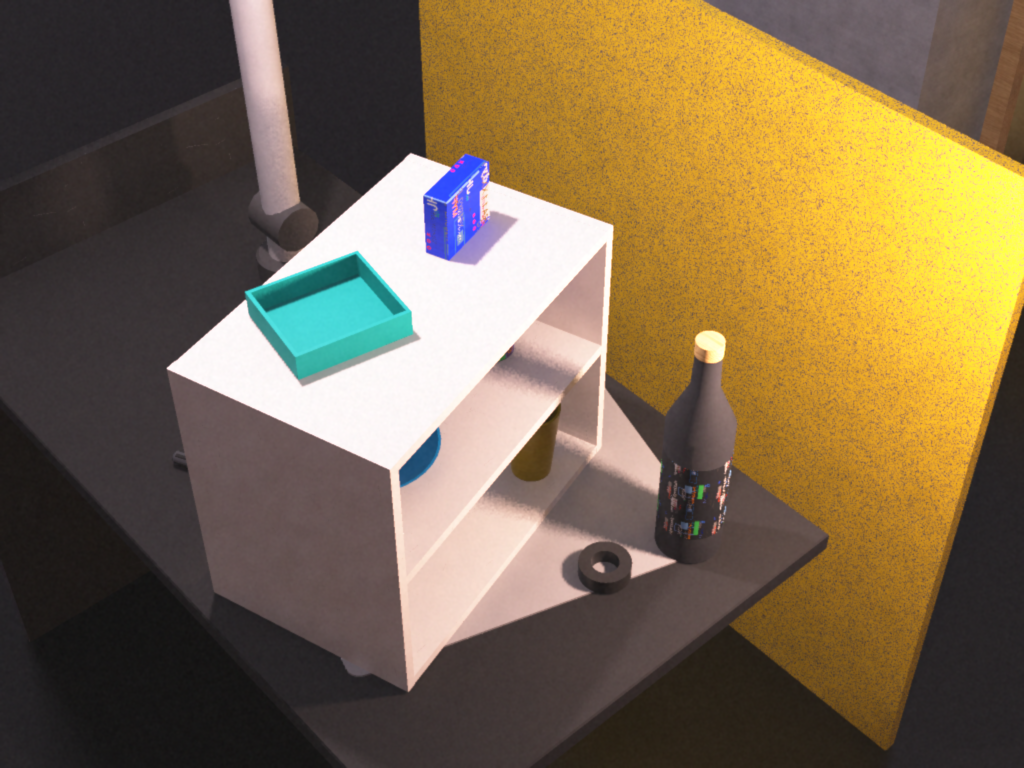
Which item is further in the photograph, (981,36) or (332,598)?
(981,36)

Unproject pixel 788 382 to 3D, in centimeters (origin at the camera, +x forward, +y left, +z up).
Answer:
(213.1, -38.4, 0.2)

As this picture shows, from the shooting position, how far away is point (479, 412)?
1.656m

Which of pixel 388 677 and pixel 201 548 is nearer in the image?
pixel 388 677

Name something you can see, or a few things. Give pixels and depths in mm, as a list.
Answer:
- box (456, 207): 1559 mm

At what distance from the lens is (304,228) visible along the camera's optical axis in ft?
6.690

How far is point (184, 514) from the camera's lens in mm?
1786

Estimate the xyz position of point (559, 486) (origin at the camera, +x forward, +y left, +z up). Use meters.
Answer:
(1.796, -0.056, -0.120)

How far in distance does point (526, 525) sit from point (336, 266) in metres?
0.398

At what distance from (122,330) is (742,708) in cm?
112.9

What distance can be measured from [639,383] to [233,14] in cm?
90.9

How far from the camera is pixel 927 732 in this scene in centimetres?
239.3

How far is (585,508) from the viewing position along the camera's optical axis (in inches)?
70.37

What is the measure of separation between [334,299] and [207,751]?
1097mm

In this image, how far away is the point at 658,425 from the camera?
6.205 ft

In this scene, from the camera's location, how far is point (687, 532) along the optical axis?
1.692 meters

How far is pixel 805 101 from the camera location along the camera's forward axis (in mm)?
1856

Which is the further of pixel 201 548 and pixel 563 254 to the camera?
pixel 201 548
